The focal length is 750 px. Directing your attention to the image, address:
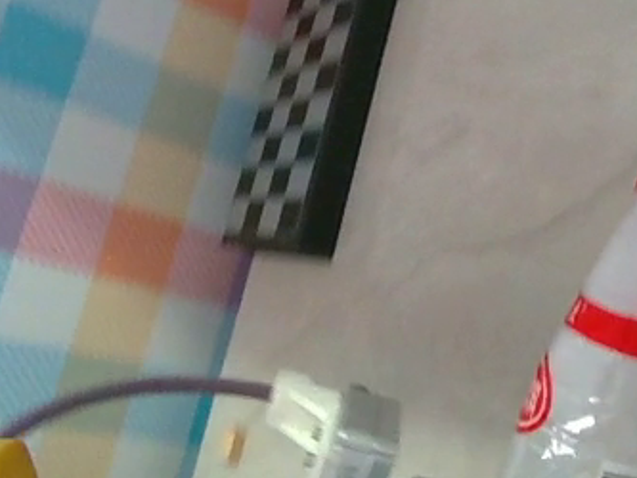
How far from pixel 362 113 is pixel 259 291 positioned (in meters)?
0.244

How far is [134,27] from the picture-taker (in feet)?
2.923

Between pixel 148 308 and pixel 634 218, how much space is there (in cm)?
72.9

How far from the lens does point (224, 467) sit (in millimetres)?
851

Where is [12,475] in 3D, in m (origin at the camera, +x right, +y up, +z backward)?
(-0.036, -0.028, -0.093)

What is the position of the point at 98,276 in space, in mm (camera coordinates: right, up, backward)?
(-250, -41, -886)

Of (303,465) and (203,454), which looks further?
(203,454)

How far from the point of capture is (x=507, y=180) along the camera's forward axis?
611 mm

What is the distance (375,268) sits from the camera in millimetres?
724

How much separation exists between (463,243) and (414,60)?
0.757 feet

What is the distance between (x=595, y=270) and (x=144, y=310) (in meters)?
0.711

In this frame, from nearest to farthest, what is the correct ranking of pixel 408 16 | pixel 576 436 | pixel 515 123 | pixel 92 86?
pixel 576 436 < pixel 515 123 < pixel 408 16 < pixel 92 86

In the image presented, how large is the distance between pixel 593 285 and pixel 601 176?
28.3 centimetres

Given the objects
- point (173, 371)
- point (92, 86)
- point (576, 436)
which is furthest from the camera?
point (173, 371)

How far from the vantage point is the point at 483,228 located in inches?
24.43

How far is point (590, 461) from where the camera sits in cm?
27.2

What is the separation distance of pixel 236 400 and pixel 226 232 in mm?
195

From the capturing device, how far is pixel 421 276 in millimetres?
669

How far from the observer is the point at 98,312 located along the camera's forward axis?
2.917 ft

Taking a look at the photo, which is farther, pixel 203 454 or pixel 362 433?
pixel 203 454

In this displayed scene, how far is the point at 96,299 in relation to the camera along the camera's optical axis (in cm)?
88.7

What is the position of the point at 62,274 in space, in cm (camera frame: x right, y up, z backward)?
(-28.3, -3.8, -86.3)
